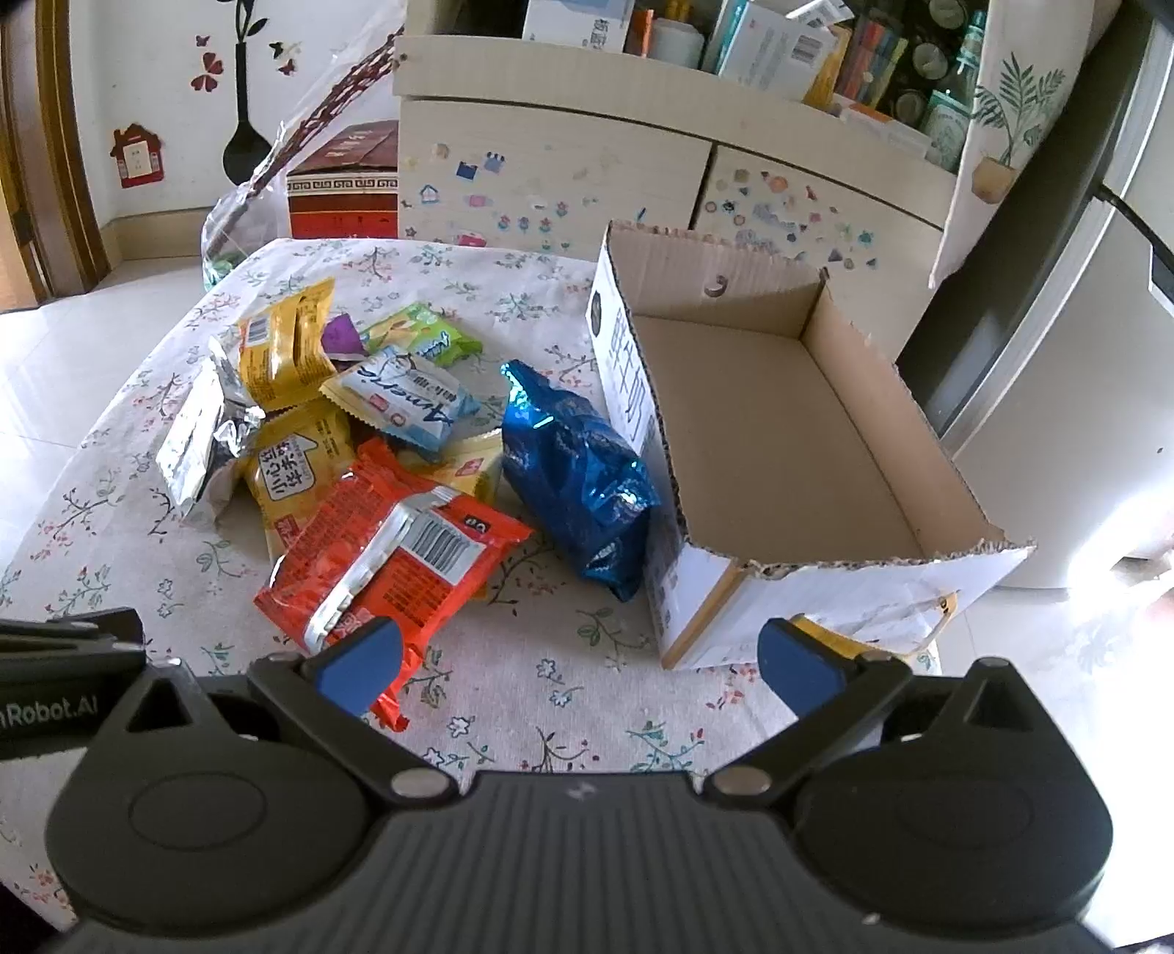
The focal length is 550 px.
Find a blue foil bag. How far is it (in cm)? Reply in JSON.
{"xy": [579, 483], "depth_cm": 21.6}
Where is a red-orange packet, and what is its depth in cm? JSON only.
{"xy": [388, 551], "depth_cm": 20.7}
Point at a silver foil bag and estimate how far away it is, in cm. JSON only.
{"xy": [195, 448], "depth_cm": 22.2}
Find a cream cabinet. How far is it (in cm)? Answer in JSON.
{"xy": [557, 169], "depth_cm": 39.8}
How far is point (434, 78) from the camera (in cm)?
33.4
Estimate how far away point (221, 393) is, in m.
0.215
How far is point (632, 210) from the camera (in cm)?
42.3
